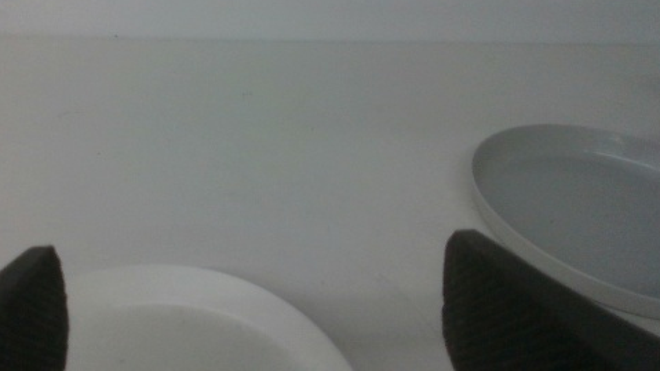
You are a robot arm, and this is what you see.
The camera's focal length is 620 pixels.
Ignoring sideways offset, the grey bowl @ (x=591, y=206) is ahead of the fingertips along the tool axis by 26.0 cm.
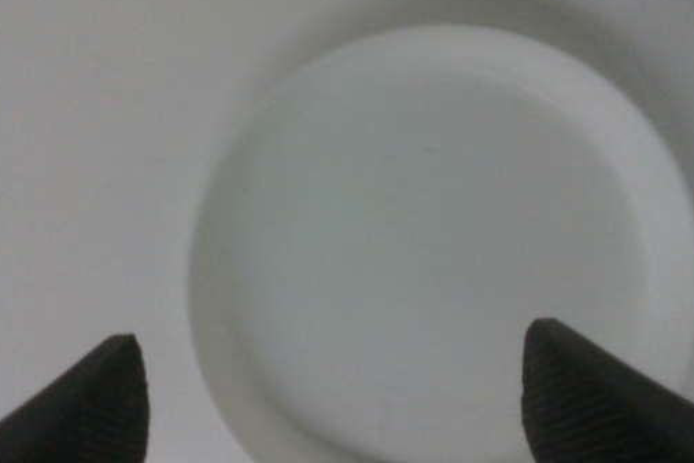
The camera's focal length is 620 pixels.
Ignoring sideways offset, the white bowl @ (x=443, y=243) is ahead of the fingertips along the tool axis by 11.3 cm.
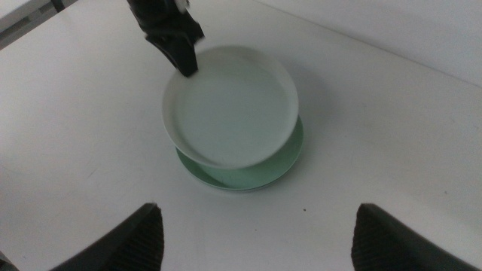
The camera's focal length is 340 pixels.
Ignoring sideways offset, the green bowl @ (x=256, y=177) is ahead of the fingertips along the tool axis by 31.7 cm.
